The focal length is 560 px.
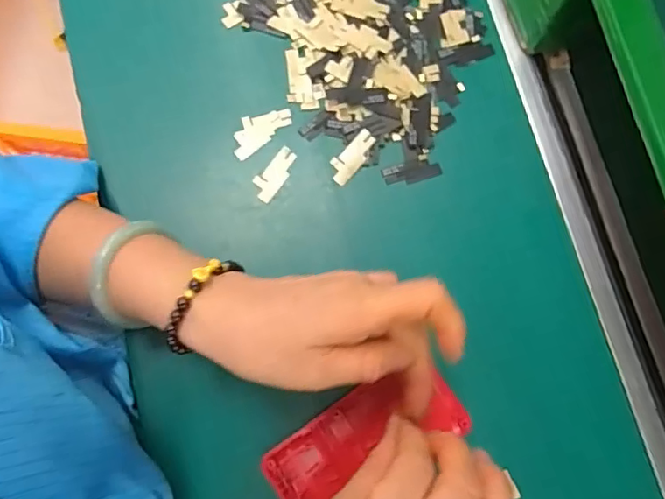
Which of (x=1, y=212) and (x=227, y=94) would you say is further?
(x=227, y=94)

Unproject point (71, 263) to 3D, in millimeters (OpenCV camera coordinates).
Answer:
(-150, 8, 319)

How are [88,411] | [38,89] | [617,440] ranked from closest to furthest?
[88,411]
[617,440]
[38,89]

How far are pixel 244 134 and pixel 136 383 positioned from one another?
181mm

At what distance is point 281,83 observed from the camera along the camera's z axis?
393 mm

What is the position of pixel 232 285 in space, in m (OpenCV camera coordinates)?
(-0.052, 0.019, 0.287)

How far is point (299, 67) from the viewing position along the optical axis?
1.284 feet

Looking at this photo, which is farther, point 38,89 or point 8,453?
point 38,89

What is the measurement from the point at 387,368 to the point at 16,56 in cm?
123.3

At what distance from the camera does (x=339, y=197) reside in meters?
0.390

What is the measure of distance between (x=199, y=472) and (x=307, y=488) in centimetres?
7.7

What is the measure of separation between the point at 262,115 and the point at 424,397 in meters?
0.219

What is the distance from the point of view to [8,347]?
241 mm

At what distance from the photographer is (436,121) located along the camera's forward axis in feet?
1.272

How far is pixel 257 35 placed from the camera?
1.313 ft

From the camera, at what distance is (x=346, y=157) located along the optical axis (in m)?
0.383

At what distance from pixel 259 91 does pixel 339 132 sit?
0.210ft

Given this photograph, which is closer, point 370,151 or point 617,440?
point 370,151

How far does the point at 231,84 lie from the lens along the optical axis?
0.396 meters

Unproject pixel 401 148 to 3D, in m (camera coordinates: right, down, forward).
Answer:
(0.048, -0.070, 0.385)

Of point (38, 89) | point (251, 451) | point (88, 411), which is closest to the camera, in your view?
point (88, 411)

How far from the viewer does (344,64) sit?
38.9cm

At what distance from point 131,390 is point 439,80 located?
297 mm
